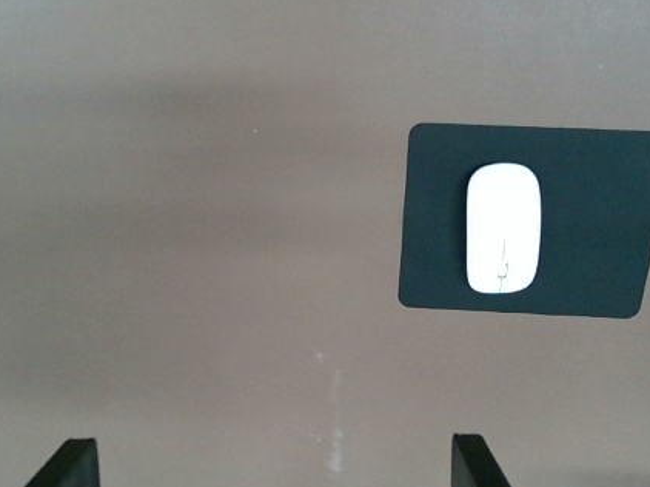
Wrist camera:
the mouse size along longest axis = 11.2 cm
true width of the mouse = 5.8 cm
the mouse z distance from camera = 47.4 cm
